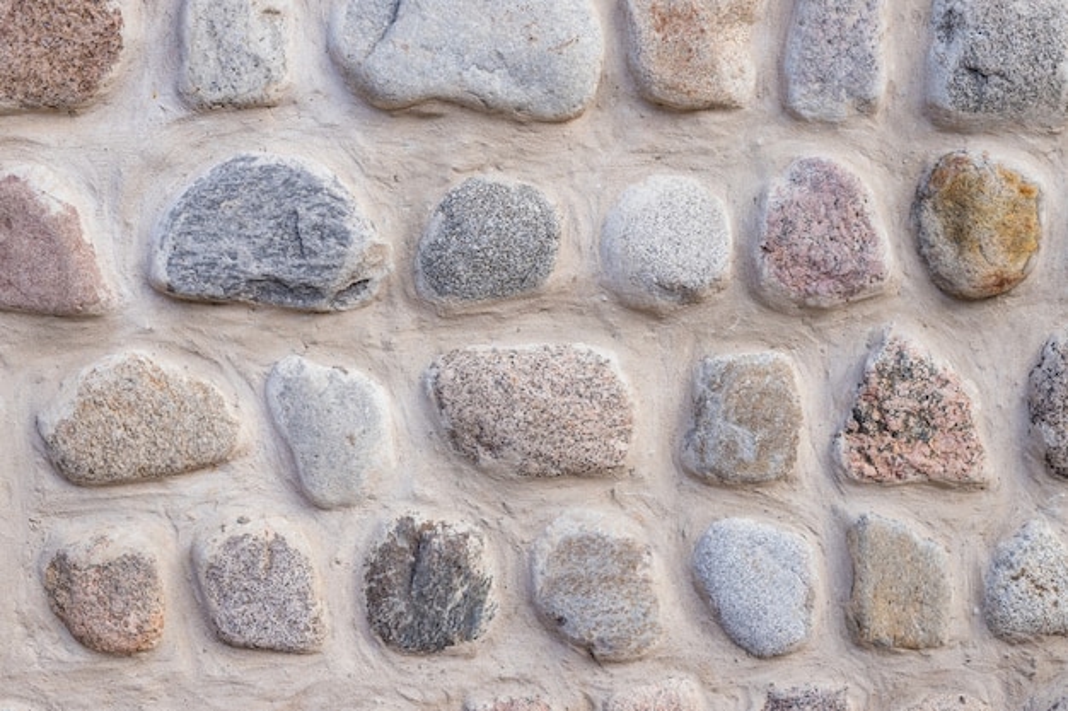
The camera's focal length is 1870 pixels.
**Whats the length of the flat stone at (268,239)**
Around 0.22 meters long.

